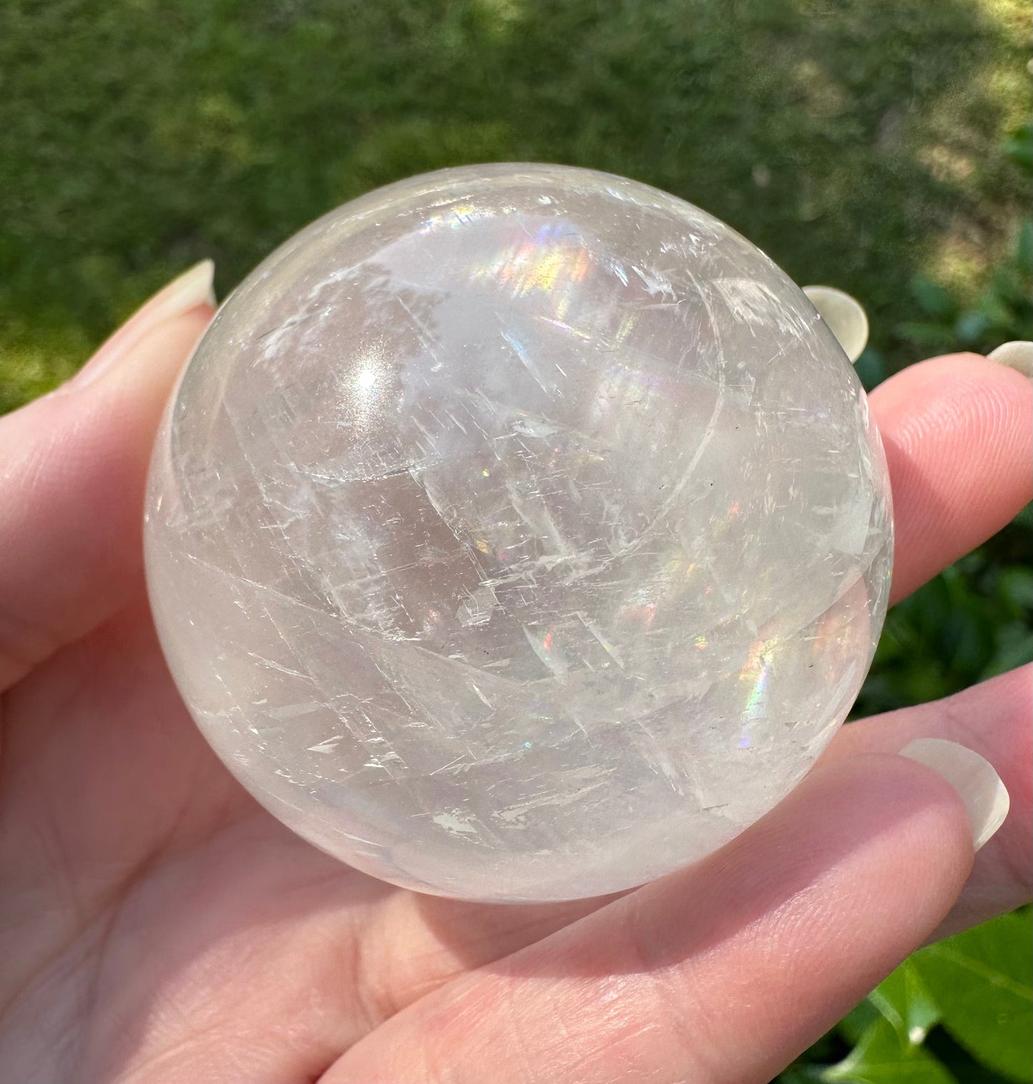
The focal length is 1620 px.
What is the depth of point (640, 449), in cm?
12.2
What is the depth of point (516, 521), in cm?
12.1
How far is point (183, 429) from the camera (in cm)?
13.2
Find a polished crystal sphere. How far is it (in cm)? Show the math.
Pixel: (520, 534)
Edge pixels: (152, 517), (889, 549)
Apparent span = √((889 − 152)² + (549 − 517)²) = 738 px
Physical span ≈ 5.7 cm
Distance = focal length × physical span / apparent span = 1620 × 5.7 / 738 = 12.5 cm
